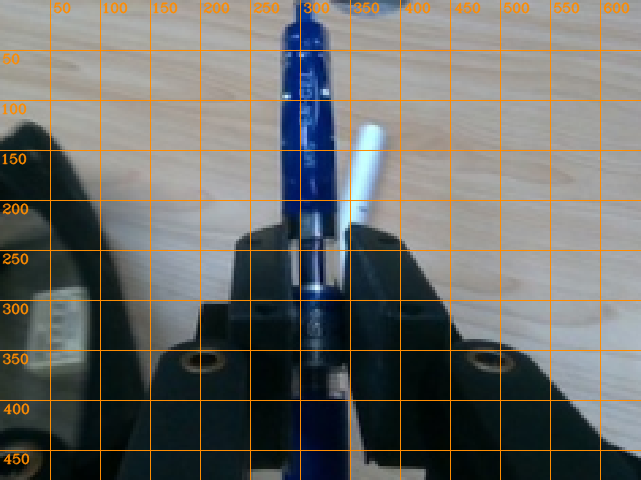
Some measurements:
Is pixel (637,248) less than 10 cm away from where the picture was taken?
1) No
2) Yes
1

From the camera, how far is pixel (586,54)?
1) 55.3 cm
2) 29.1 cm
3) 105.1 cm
2

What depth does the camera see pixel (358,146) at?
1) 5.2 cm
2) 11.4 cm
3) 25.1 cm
3

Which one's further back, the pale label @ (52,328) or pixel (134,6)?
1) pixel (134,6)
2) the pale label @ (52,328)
1

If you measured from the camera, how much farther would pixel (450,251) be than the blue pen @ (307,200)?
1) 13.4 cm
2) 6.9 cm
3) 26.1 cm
1

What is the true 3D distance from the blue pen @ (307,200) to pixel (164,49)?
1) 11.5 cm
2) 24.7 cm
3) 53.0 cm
2

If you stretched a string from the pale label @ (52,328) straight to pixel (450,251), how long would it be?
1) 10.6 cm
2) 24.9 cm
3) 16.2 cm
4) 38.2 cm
3

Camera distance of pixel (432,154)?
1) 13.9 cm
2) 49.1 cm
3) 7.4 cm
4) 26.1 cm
4

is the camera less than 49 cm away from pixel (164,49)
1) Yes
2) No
1

